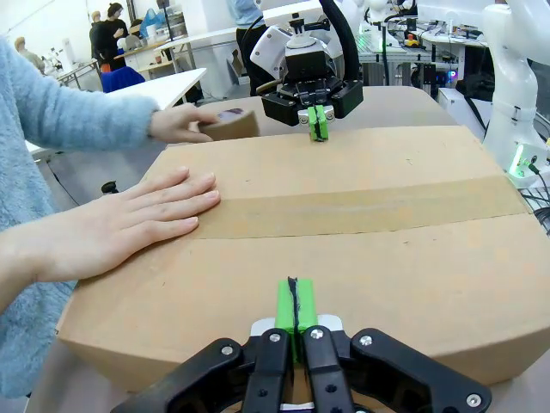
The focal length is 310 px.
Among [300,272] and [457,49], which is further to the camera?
[457,49]

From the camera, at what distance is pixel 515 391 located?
0.170 metres

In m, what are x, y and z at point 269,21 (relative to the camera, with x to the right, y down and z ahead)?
(-0.006, -0.231, 0.334)

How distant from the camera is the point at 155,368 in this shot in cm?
14.8

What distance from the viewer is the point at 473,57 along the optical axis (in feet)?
5.524

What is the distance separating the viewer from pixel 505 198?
0.184 meters

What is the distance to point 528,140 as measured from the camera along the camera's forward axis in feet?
1.748

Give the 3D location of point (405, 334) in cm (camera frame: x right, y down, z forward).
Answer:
(6.2, 5.9, 13.1)

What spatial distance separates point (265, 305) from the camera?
6.22 inches

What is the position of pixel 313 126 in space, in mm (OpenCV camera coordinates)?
(40, -85, 309)

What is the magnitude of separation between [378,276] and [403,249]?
0.085ft

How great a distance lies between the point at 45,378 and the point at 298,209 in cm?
31.5

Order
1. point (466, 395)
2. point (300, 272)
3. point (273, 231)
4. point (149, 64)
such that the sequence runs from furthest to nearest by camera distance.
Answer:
point (149, 64), point (273, 231), point (300, 272), point (466, 395)

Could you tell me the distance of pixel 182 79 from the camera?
1201mm

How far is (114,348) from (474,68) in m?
2.447

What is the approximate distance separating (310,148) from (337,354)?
23.1 cm

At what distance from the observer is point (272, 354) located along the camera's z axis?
0.097m

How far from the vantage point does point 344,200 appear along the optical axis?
0.212 metres

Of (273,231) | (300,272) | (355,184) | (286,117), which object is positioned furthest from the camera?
(286,117)

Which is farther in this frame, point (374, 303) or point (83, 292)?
point (83, 292)

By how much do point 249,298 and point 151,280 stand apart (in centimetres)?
6.6

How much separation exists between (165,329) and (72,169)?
3294 millimetres
